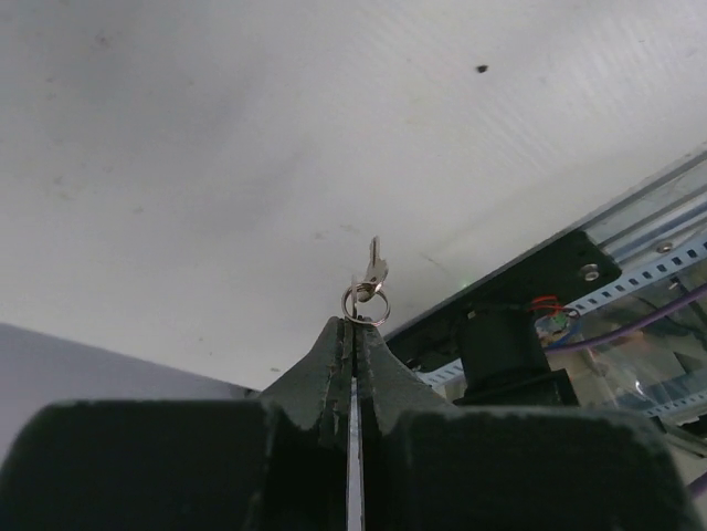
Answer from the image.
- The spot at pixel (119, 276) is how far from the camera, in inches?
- Around 11.4in.
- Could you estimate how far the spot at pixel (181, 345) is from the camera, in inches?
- Around 14.5in.
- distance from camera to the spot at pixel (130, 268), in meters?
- Around 0.284m.
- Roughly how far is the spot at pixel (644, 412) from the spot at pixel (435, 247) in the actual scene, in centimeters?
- Around 53.2cm.
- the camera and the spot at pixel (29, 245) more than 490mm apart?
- No.
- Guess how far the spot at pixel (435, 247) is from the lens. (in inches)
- Around 11.4in.
